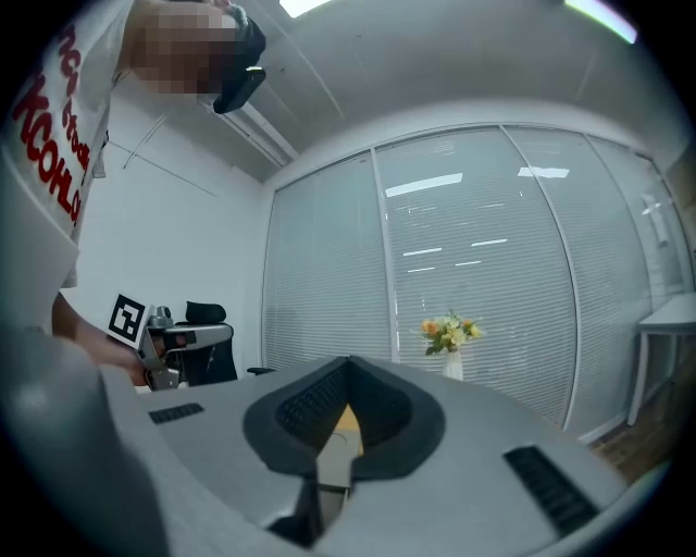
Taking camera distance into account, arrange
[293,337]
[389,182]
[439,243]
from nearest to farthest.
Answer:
[439,243], [389,182], [293,337]

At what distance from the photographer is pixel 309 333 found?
1069mm

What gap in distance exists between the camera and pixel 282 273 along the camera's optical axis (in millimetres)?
1277

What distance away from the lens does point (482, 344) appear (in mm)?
636

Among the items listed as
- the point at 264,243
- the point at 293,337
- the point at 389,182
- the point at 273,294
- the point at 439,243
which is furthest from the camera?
the point at 264,243

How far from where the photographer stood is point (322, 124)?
4.967ft

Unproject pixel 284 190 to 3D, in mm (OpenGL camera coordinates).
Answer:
(-653, 876, -1504)

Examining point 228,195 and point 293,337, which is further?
point 228,195

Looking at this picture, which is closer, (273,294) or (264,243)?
(273,294)

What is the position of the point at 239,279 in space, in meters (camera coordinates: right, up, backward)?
(-1.026, -0.022, -1.389)

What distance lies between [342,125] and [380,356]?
211.5 cm

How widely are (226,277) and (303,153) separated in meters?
1.491

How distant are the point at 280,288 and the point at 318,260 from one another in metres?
0.410

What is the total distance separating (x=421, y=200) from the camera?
0.900 metres

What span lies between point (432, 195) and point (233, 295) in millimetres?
1745

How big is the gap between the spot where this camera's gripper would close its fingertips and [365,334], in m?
0.858

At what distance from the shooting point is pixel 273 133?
120.4 cm

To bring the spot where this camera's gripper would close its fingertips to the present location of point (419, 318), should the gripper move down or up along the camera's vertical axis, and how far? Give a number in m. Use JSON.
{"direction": "down", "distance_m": 0.163}

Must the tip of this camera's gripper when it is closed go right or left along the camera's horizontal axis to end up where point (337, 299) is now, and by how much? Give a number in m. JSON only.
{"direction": "left", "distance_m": 0.061}

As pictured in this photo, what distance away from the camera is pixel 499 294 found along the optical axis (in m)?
0.643

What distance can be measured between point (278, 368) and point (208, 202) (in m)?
1.569

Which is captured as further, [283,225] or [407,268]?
[283,225]

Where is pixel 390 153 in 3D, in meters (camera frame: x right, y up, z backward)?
(0.322, 0.931, -1.054)

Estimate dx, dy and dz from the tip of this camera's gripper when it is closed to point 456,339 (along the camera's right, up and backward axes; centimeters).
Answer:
(33.8, -14.1, -32.7)

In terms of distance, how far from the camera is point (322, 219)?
120.5 cm

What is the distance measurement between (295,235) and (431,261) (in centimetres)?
103.3

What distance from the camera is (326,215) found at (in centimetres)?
119.4
